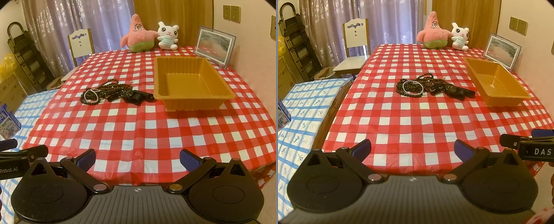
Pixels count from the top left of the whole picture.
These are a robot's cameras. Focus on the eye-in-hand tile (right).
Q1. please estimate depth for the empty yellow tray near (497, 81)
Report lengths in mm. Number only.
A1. 475

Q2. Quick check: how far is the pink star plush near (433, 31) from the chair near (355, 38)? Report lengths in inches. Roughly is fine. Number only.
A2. 48

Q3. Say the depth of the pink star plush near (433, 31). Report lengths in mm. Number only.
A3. 631

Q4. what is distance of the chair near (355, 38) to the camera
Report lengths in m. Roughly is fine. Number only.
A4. 1.36

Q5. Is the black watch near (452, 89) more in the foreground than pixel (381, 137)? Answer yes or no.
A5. No.

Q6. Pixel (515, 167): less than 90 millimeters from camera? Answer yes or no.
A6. Yes.

